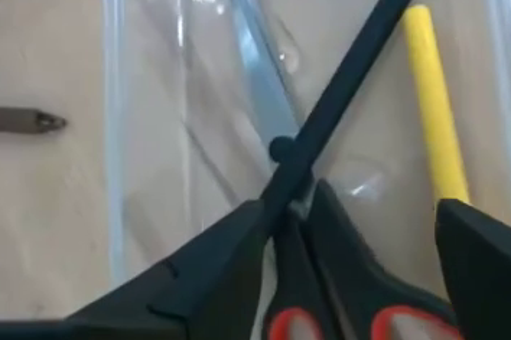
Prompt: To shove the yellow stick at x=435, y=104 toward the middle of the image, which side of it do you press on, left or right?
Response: Right

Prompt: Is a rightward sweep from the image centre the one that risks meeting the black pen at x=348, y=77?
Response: Yes

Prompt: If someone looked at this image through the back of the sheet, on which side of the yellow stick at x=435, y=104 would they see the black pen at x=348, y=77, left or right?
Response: Right

